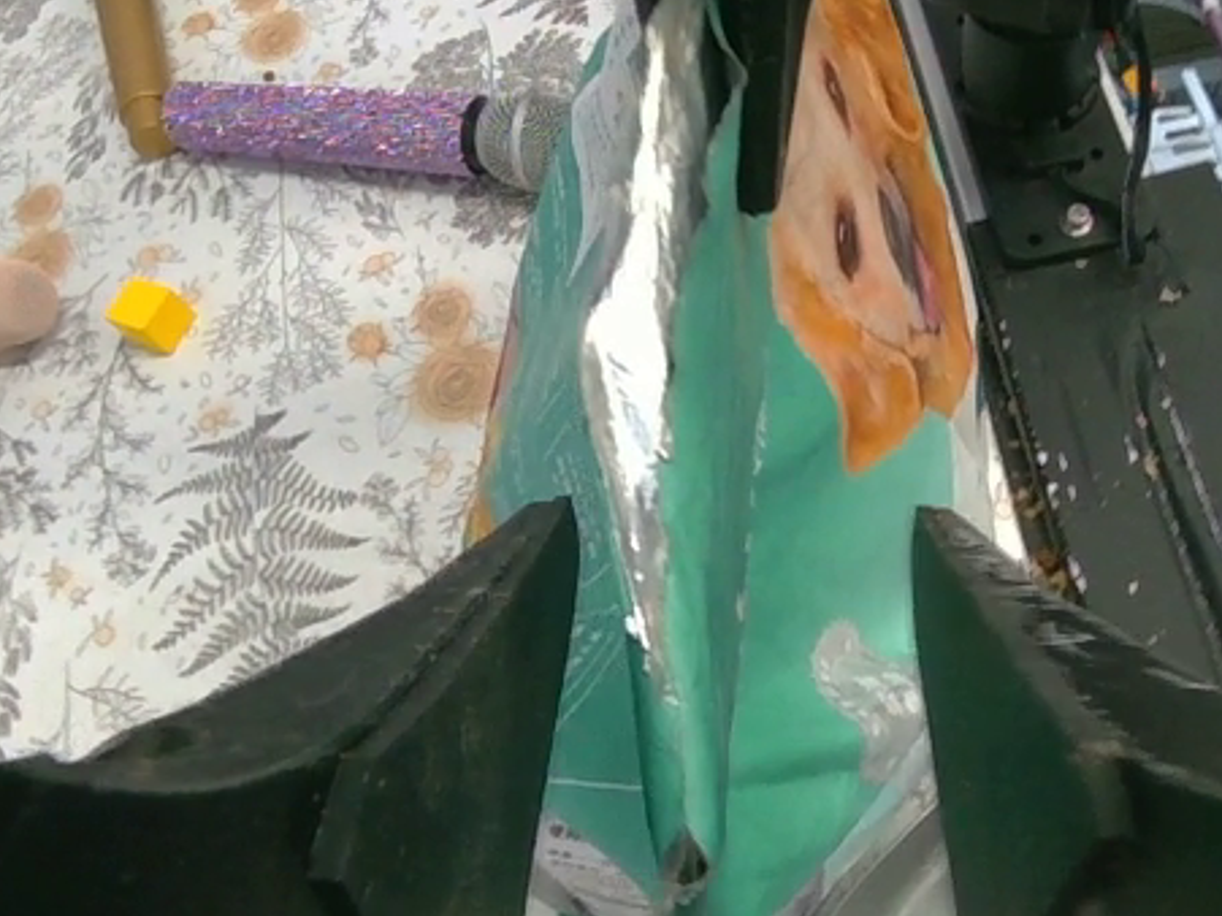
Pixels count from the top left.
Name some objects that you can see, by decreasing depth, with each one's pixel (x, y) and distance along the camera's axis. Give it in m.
1. purple glitter microphone: [443, 134]; 0.573 m
2. yellow cube: [153, 315]; 0.565 m

